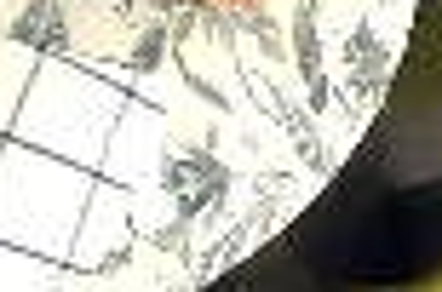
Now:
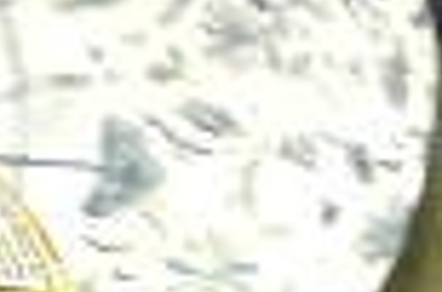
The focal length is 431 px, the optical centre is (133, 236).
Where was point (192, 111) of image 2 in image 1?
out of view
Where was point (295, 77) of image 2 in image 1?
out of view
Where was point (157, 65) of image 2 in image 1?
out of view
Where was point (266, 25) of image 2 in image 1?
out of view
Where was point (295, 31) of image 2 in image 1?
out of view
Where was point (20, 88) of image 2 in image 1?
out of view
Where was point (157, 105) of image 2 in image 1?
out of view
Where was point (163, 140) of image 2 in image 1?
out of view
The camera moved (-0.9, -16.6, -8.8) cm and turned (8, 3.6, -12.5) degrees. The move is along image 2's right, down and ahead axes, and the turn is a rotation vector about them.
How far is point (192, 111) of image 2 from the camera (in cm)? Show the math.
Match in image 1: out of view, so can't triangulate
Depth by eye ≈ 36.8 cm
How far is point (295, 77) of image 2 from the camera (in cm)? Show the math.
Match in image 1: out of view, so can't triangulate
Depth by eye ≈ 40.1 cm
